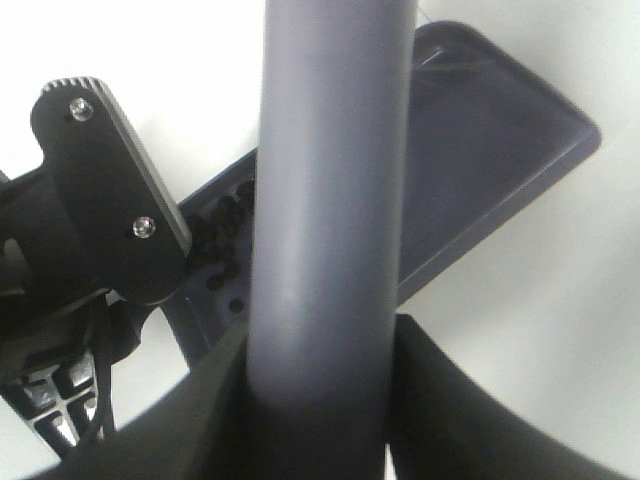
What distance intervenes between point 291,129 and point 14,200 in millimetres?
137

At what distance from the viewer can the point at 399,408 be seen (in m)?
0.103

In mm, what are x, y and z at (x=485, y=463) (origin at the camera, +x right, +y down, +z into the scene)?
(21, 30, 63)

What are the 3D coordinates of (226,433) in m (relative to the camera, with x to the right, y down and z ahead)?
(-0.016, 0.035, 0.084)

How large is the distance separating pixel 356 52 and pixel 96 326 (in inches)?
6.87

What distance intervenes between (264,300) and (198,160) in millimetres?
213

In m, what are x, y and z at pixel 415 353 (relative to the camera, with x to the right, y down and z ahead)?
(0.018, 0.025, 0.097)

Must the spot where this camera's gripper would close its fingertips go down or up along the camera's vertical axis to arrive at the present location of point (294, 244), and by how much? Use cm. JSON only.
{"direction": "up", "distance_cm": 2.7}

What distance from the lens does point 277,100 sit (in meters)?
0.093

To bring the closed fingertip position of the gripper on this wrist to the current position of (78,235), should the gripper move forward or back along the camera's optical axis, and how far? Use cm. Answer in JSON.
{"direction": "forward", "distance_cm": 5.4}

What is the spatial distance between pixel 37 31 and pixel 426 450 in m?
0.368

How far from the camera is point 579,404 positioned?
0.218 meters

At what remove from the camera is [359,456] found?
0.095m

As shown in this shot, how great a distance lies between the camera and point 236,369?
3.64 inches

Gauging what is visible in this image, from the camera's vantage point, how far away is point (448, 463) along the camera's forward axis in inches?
2.85

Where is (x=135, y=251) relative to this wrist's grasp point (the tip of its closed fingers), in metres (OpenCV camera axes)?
(-0.065, -0.021, 0.056)

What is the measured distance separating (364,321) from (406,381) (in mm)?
16

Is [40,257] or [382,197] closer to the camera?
[382,197]

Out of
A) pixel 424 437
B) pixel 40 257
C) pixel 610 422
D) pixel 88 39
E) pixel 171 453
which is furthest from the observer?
pixel 88 39

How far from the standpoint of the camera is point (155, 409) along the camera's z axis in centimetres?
7.8

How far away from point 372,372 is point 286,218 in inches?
1.31

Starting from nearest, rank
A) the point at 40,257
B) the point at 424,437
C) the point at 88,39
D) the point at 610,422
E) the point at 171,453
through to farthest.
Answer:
the point at 171,453
the point at 424,437
the point at 40,257
the point at 610,422
the point at 88,39

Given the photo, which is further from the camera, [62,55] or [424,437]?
[62,55]

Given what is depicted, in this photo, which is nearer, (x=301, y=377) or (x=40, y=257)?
(x=301, y=377)

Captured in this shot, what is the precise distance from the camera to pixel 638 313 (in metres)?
0.209

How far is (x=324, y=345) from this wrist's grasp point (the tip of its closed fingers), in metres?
0.031

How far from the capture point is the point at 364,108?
3.56 inches
